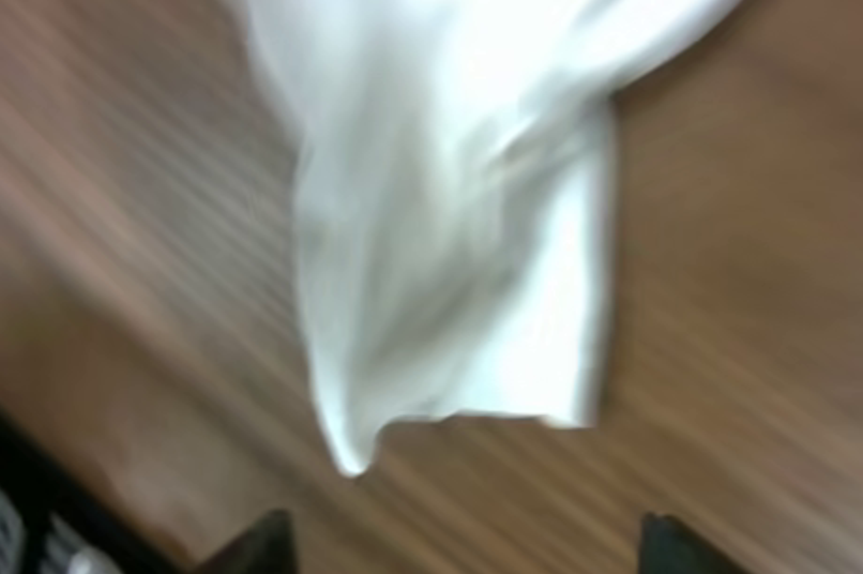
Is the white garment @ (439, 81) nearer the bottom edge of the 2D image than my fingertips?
no
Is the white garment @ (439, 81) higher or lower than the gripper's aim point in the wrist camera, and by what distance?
2.4 inches up
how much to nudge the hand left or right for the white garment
0.4 inches to the left
